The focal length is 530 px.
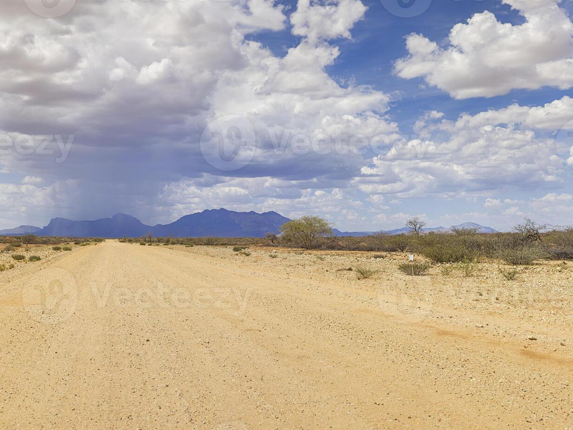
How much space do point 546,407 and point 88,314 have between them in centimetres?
835

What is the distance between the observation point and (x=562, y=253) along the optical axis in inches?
1209

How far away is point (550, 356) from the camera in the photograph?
30.1ft

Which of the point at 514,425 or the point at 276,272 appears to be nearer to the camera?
the point at 514,425

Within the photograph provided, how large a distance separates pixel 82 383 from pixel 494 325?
8.27 meters

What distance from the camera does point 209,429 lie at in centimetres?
528

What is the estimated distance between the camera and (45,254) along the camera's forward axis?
4011cm

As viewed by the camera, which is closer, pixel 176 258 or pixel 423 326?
pixel 423 326

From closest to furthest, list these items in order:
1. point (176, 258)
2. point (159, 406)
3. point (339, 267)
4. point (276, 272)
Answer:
1. point (159, 406)
2. point (276, 272)
3. point (339, 267)
4. point (176, 258)

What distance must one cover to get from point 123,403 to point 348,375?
3.06 m

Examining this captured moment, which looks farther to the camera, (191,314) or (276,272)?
(276,272)

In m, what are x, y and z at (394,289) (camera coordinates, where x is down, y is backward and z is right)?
(2.24, -17.34, 2.90)

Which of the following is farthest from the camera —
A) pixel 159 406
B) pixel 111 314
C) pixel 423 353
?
pixel 111 314

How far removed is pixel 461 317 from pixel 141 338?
6.85m

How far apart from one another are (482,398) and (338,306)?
21.6 ft

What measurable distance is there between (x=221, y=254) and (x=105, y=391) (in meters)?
36.3

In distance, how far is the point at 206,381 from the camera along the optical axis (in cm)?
679

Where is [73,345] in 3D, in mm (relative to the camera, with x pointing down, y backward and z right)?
(2218, -8223, -3546)

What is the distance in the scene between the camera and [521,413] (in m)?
6.46

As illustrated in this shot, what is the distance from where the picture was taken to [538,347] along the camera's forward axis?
32.1 feet

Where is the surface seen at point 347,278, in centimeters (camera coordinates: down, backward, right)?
(235, -2102, 193)

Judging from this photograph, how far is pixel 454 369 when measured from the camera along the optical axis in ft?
26.5

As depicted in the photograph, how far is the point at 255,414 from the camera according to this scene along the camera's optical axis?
5.79 meters
